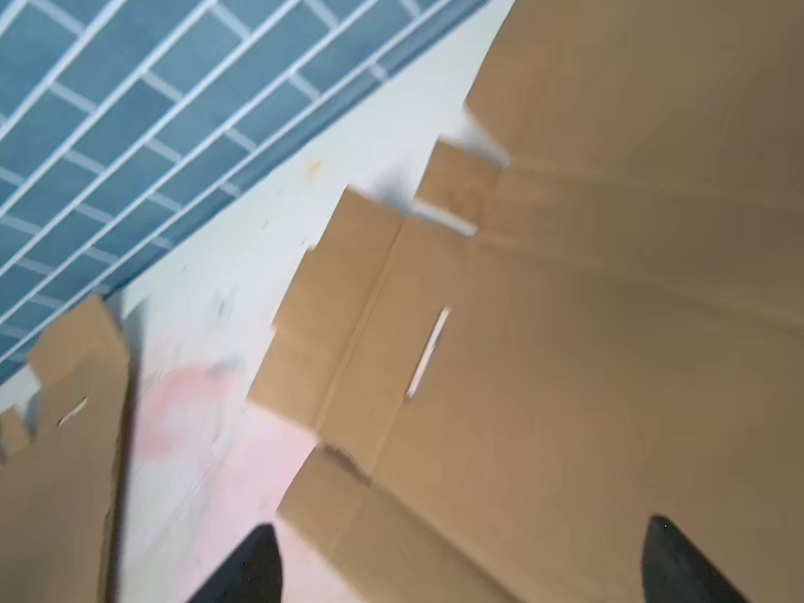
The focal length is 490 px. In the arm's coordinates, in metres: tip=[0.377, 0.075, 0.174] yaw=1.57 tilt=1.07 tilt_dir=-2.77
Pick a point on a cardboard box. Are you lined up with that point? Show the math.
Cardboard box: at (775, 320)
Where the gripper would land if it went straight down: (652, 545)
Offset right in the picture ≈ 0.069 m
Offset up in the picture ≈ 0.083 m
Picture right, in the arm's axes = (cos(yaw), sin(yaw)) = (cos(1.57), sin(1.57)) = (0.001, 1.000)
Picture up, in the arm's axes = (-sin(yaw), cos(yaw)) = (-1.000, 0.001)
Move = offset right × picture right + offset up × picture up = 0.069 × (0.001, 1.000) + 0.083 × (-1.000, 0.001) = (-0.083, 0.069) m
Target = tip + move = (0.377, 0.075) + (-0.083, 0.069) = (0.294, 0.144) m
Length of the move = √((-0.083)² + 0.069²) = 0.108 m
Lined up (within 0.02 m)? 0.108 ≥ 0.02, so no
